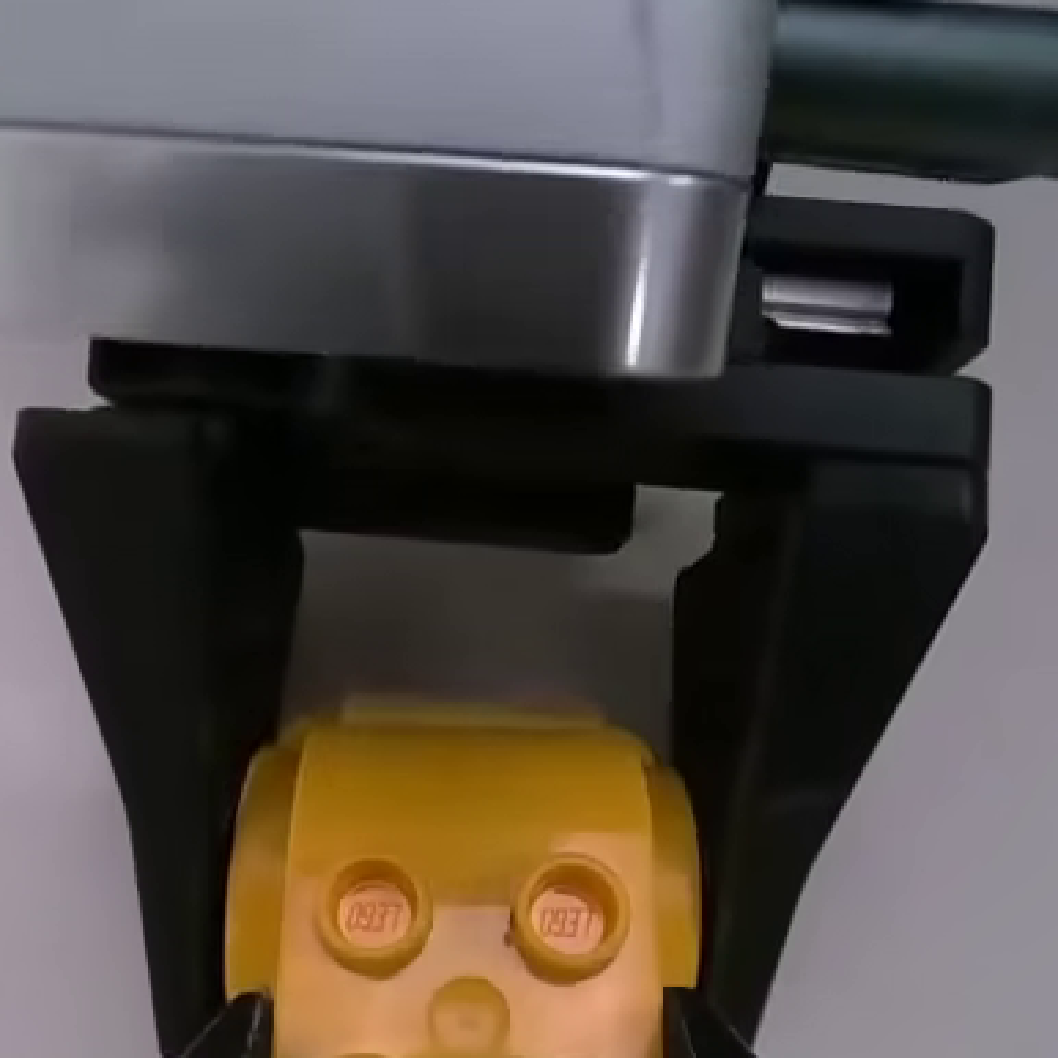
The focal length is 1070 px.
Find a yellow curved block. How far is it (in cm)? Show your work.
Position in the image: (461, 883)
Opposite edges: (278, 1010), (659, 1010)
Apparent span = 659 − 278 = 381 px
Actual span ≈ 3.1 cm
Depth = focal length × actual span ÷ apparent span = 1070 × 3.1 ÷ 381 = 8.7 cm
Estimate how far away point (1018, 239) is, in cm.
23.5
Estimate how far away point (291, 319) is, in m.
0.073
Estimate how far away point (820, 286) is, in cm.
11.1
